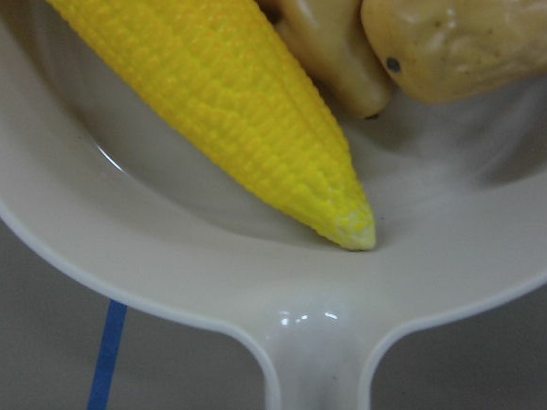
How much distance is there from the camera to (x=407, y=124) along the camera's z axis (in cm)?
17.8

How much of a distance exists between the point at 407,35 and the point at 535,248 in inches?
3.06

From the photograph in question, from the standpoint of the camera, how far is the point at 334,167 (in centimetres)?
15.1

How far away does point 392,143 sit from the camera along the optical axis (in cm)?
18.0

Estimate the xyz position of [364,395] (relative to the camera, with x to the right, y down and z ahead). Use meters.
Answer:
(0.027, 0.056, 0.129)

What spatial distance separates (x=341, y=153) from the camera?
0.504 ft

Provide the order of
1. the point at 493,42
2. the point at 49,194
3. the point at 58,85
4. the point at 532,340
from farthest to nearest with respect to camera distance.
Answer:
the point at 532,340, the point at 58,85, the point at 49,194, the point at 493,42

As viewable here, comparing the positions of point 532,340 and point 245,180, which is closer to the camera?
point 245,180

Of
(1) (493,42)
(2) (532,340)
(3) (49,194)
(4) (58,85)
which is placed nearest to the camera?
(1) (493,42)

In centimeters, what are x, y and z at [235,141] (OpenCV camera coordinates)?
(-1.2, -2.1, 14.3)

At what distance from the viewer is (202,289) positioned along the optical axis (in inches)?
5.70

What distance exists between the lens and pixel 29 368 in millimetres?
233

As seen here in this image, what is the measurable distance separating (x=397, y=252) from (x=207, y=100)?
88mm

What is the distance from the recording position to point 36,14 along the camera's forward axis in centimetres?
17.1

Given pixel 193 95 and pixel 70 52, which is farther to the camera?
pixel 70 52

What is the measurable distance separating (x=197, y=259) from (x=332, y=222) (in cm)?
5.0

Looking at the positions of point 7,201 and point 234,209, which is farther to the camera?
point 234,209

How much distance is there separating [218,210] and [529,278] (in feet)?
0.370

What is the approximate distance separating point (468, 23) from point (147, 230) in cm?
12.6

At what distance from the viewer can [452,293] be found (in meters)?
0.137

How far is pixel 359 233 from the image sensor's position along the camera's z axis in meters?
0.161

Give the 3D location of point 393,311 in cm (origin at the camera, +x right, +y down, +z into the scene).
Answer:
(3.8, 3.3, 13.7)

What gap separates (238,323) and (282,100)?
0.234 ft
